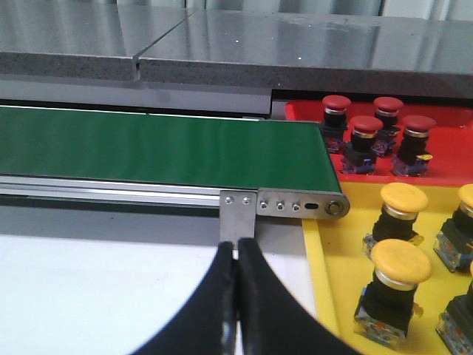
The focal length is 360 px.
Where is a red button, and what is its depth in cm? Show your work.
Pixel: (334, 101)
Opposite edges: (322, 102), (350, 102)
Size in pixels = 350 - 322 = 28 px
Real size ≈ 3.7 cm
Distance = focal length · real size / size in pixels = 360 · 3.7 / 28 = 47.6 cm
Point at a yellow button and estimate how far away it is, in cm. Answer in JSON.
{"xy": [396, 258], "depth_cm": 24.4}
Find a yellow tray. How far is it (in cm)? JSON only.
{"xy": [341, 268], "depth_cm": 33.3}
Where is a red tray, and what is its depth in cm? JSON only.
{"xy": [451, 140], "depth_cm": 56.7}
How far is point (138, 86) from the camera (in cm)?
62.1
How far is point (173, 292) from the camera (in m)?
0.31
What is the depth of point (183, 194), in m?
0.33
